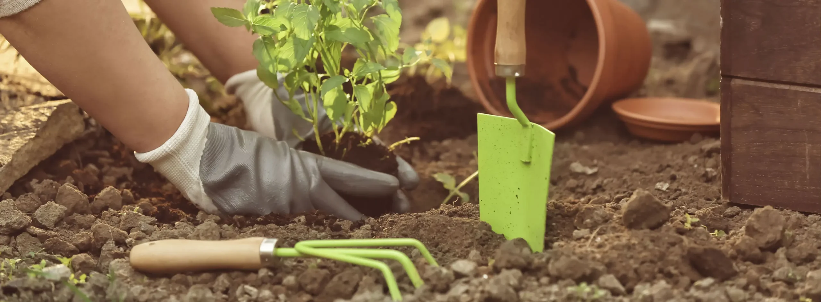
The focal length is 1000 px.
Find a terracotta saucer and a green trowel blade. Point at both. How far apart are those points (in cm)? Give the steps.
Terracotta saucer: pixel (668, 117), depth ~ 115.7 cm
Green trowel blade: pixel (513, 177), depth ~ 78.2 cm
Difference in the image plane ~ 22.7 cm
Depth difference = 115.7 - 78.2 = 37.5 cm
Straight-line distance = sqrt(difference in the image plane**2 + depth difference**2) = sqrt(22.7**2 + 37.5**2) = 43.8 cm
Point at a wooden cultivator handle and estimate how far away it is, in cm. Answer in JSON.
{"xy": [202, 255], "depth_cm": 72.8}
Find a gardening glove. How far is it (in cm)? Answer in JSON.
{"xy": [261, 173], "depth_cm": 85.2}
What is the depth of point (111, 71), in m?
0.793
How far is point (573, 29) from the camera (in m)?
1.192
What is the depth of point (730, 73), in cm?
80.3
